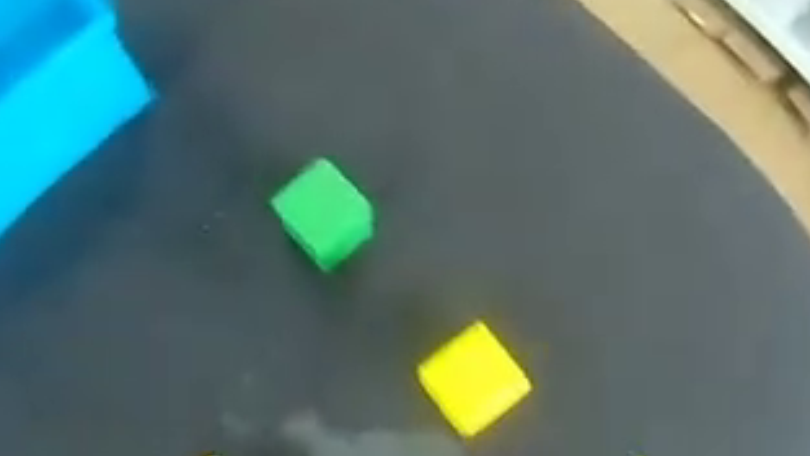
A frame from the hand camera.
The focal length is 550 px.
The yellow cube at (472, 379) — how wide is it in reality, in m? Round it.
0.03

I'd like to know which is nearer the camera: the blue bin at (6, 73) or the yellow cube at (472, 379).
yellow cube

